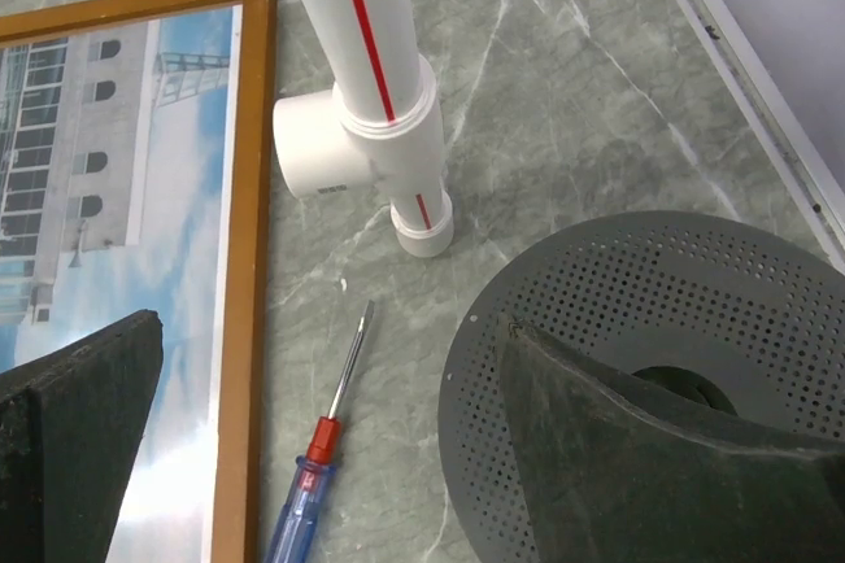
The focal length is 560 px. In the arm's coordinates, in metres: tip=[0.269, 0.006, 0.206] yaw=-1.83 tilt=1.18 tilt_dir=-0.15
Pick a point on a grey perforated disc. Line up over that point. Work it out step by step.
Grey perforated disc: pixel (662, 288)
Going straight down, the gripper lands at: (421, 380)
Error right in the image ~ 0.119 m
Error up in the image ~ 0.035 m
Image right, in the arm's axes = (cos(yaw), sin(yaw)) = (cos(-1.83), sin(-1.83)) = (-0.256, -0.967)
Image up, in the arm's axes = (-sin(yaw), cos(yaw)) = (0.967, -0.256)
Move = error right * image right + error up * image up = 0.119 * (-0.256, -0.967) + 0.035 * (0.967, -0.256) = (0.003, -0.124) m
New position = tip + move = (0.269, 0.006) + (0.003, -0.124) = (0.272, -0.118) m
Distance to move = sqrt(0.003**2 + (-0.124)**2) = 0.124 m
Lined up before the move (within 0.02 m)? 0.124 >= 0.02, so no
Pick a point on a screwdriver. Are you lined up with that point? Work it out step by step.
Screwdriver: pixel (296, 527)
Going straight down, the gripper lands at: (421, 380)
Error right in the image ~ -0.070 m
Error up in the image ~ -0.080 m
Image right, in the arm's axes = (cos(yaw), sin(yaw)) = (cos(-1.83), sin(-1.83)) = (-0.256, -0.967)
Image up, in the arm's axes = (-sin(yaw), cos(yaw)) = (0.967, -0.256)
Move = error right * image right + error up * image up = -0.070 * (-0.256, -0.967) + (-0.080) * (0.967, -0.256) = (-0.059, 0.088) m
New position = tip + move = (0.269, 0.006) + (-0.059, 0.088) = (0.210, 0.094) m
Distance to move = sqrt((-0.059)**2 + 0.088**2) = 0.106 m
Lined up (within 0.02 m)? 0.106 >= 0.02, so no
